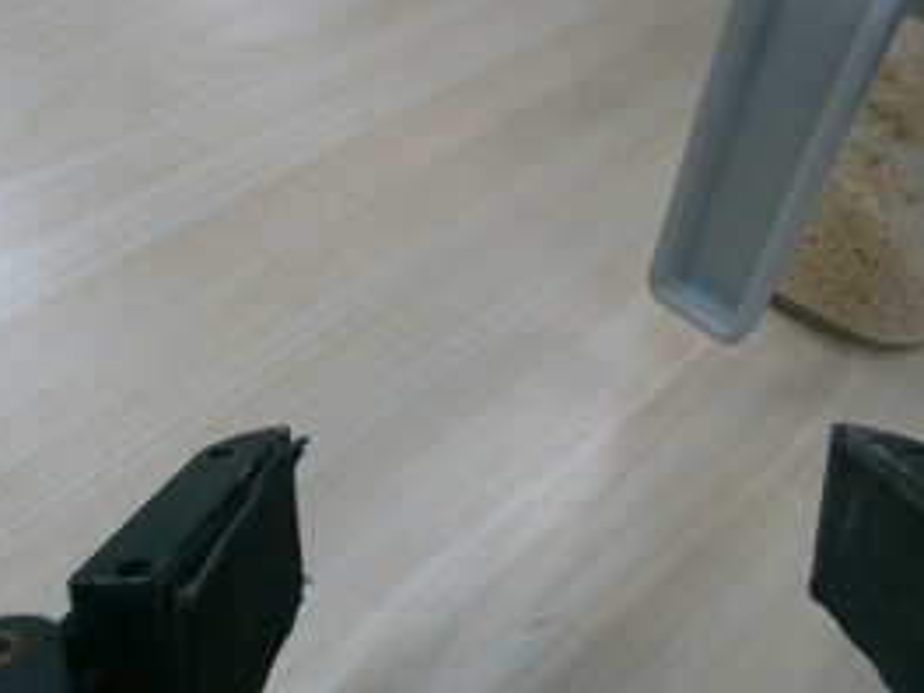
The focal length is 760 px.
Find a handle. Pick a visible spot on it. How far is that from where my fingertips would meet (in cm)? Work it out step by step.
Where the fingertips would meet: pixel (565, 467), depth ≈ 11.4 cm
Handle: pixel (803, 47), depth ≈ 10.6 cm
Forward = object depth - fingertip depth = 10.6 - 11.4 = -0.8 cm
Right of the fingertips ≈ 3.3 cm
Down from the fingertips ≈ -5.9 cm
Total distance = sqrt(forward^2 + right^2 + down^2) = sqrt((-0.8)^2 + 3.3^2 + (-5.9)^2) = 6.8 cm
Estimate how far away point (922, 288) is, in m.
0.154
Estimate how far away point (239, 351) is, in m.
0.166
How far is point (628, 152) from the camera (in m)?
0.213
